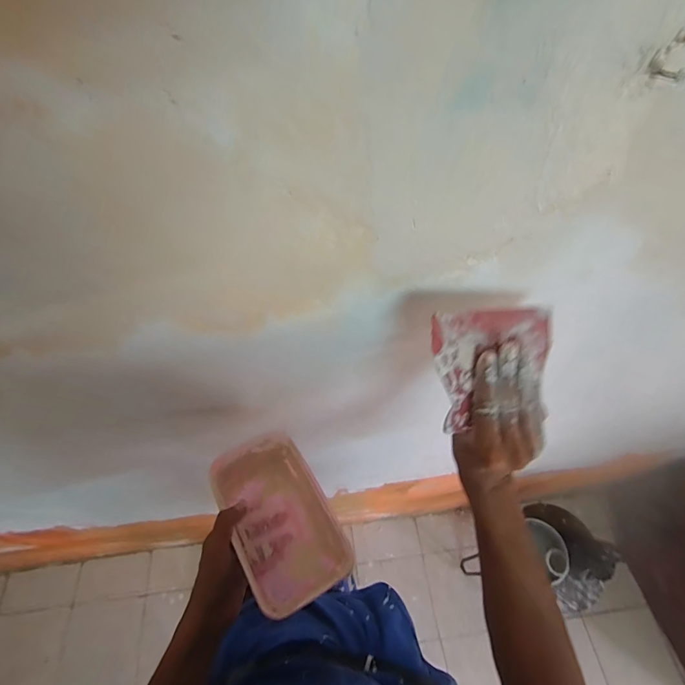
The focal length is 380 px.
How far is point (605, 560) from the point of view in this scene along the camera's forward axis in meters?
1.146

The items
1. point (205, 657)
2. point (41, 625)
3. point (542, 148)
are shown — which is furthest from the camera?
point (41, 625)

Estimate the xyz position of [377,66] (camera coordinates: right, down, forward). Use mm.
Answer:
(18, -143, 194)

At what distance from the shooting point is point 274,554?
0.459m

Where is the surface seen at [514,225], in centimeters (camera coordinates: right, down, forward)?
(13.6, -9.2, 29.6)

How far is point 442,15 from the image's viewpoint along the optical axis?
7.08 inches

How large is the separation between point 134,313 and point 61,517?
97.2 cm

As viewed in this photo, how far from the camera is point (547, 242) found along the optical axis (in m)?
0.318

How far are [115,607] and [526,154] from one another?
6.802 ft

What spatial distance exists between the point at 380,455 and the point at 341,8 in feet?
3.195

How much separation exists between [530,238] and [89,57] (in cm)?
30.7

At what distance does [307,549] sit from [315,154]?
43.9 cm

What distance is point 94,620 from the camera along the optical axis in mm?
1514

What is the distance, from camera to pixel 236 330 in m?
0.367

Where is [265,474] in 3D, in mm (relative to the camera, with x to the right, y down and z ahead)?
(-107, 183, 524)

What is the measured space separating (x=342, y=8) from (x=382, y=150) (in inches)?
2.85

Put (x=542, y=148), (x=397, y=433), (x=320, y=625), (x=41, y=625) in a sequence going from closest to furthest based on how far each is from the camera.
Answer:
(x=542, y=148), (x=320, y=625), (x=397, y=433), (x=41, y=625)

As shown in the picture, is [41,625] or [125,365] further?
[41,625]

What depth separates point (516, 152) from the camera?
0.243m

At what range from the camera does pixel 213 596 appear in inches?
15.40

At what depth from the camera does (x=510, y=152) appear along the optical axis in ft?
0.795

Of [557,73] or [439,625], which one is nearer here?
[557,73]

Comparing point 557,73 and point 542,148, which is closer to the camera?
point 557,73
